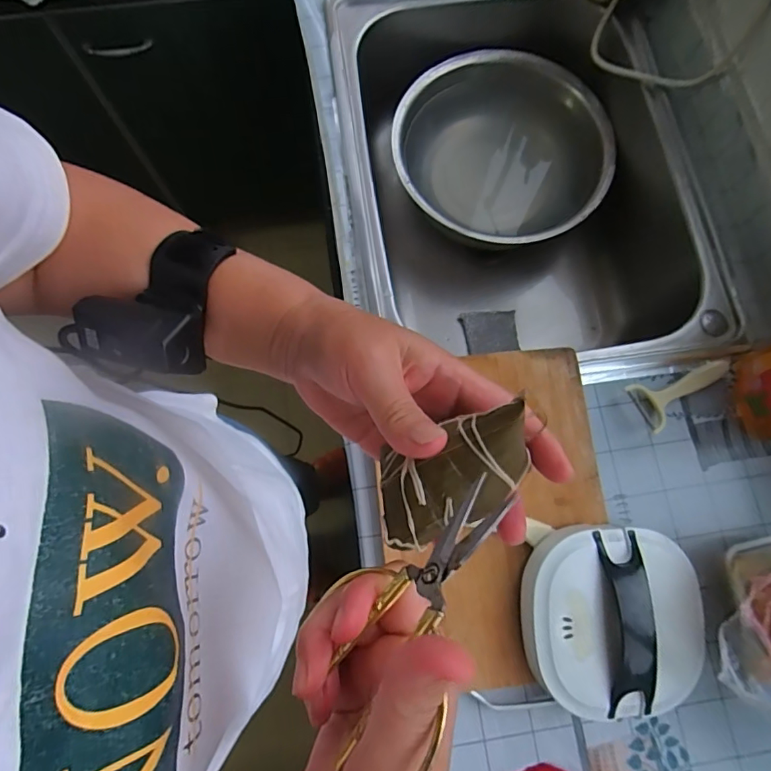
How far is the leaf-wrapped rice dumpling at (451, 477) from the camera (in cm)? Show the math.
Edges: (381, 516), (528, 450)
True size ~ 7.6 cm
Size in the image = sqrt((528 - 381)**2 + (516 - 450)**2) = 161 px
Focal length ~ 480 px
Distance = focal length * true size / size in the image = 480 * 7.6 / 161 = 22.7 cm
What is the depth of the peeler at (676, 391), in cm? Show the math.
Edges: (642, 416), (729, 359)
True size ~ 12.0 cm
Size in the image = sqrt((729 - 642)**2 + (416 - 359)**2) = 104 px
Distance = focal length * true size / size in the image = 480 * 12.0 / 104 = 55.4 cm
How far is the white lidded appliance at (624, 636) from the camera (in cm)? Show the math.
Edges: (613, 527), (613, 721)
True size ~ 19.1 cm
Size in the image = 721 - 527 = 194 px
Distance = focal length * true size / size in the image = 480 * 19.1 / 194 = 47.3 cm
